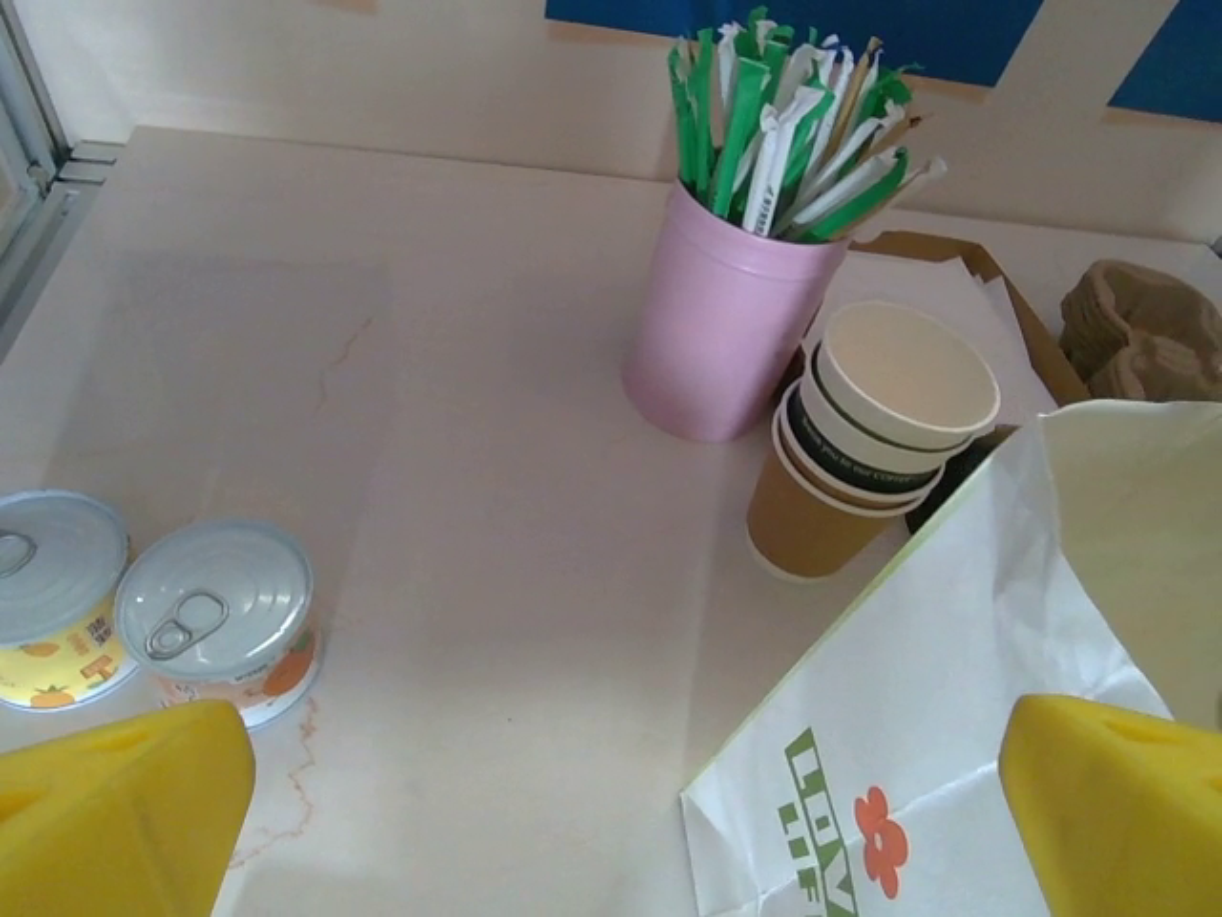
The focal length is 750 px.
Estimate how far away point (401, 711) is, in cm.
35.6
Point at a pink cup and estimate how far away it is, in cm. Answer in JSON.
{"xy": [722, 316], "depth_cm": 42.6}
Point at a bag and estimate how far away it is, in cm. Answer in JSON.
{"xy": [917, 707], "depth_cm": 17.4}
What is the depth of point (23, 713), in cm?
32.3
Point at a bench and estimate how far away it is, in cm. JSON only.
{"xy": [478, 478], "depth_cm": 45.0}
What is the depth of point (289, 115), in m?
0.62
